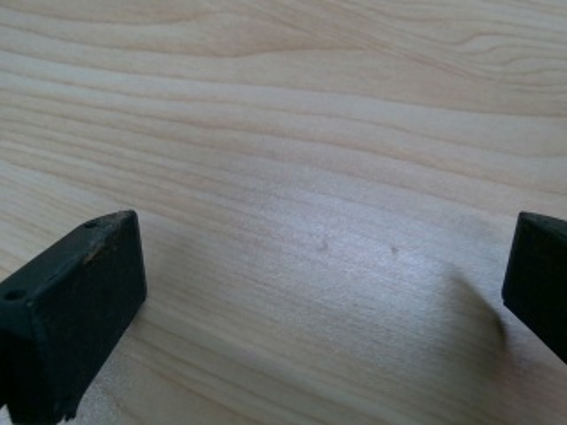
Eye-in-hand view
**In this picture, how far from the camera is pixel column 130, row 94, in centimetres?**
12.7 centimetres

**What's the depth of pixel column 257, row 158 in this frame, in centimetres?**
11.7 centimetres

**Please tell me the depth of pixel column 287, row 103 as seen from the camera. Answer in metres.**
0.126 metres

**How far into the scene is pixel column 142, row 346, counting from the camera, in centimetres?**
9.3 centimetres

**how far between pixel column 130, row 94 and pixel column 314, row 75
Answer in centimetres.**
6.2 centimetres

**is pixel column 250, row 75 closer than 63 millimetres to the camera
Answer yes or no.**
no

